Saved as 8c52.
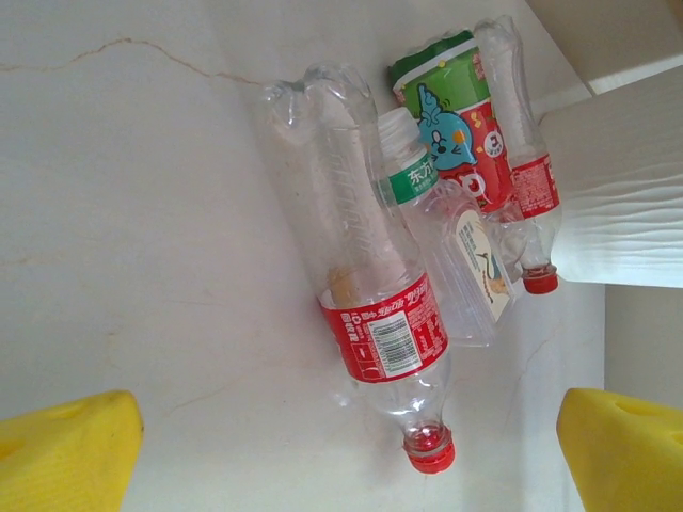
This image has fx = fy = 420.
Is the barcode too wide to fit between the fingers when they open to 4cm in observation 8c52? Nope.
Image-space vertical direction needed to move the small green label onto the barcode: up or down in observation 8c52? Down.
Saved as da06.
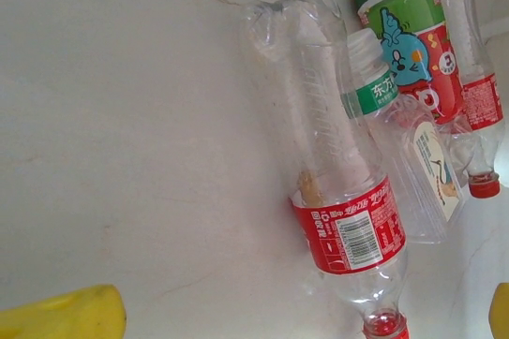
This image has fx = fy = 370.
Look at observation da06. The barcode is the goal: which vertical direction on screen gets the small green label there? Down.
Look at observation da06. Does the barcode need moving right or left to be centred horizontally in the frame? Left.
